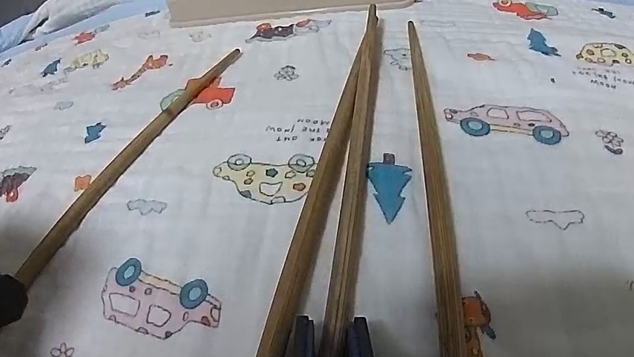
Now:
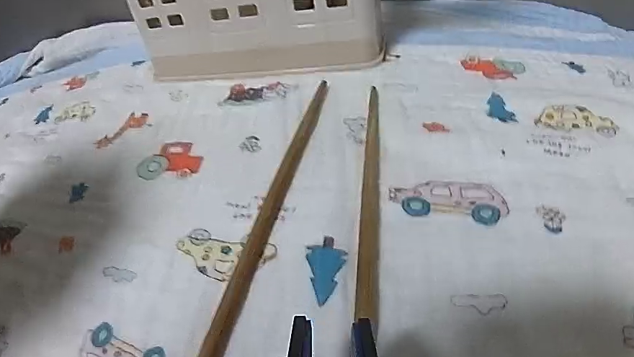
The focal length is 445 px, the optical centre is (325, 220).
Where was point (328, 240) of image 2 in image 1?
[389, 157]
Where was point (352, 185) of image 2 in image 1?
[404, 108]
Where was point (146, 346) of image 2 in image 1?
[184, 279]
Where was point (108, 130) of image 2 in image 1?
[124, 73]
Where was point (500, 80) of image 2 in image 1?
[536, 20]
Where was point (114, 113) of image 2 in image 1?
[129, 58]
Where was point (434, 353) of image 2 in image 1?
[520, 268]
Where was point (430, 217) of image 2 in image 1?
[491, 137]
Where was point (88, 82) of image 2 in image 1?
[98, 34]
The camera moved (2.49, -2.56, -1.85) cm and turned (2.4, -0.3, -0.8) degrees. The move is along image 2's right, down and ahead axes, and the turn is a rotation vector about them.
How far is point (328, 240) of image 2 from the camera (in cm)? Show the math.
In image 1: (389, 157)
Lens distortion: small
With the camera's turn undone = (389, 157) rotated by (-2.4, 0.3, 0.8) degrees = (392, 177)
Shift in x = 392 - 328 = 64 px
Pixels from centre = 392 - 325 = 67 px
Depth = (focal length * move right - pixels from centre * move ahead) / shift = (445 * 2.49 - 67 * (-1.85)) / 64 = (1108.05 - (-123.95)) / 64 = 1232 / 64 = 19.2 cm
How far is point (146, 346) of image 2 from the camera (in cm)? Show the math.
In image 1: (184, 279)
Lens distortion: too large to triangulate
Depth by eye: about 17.1 cm
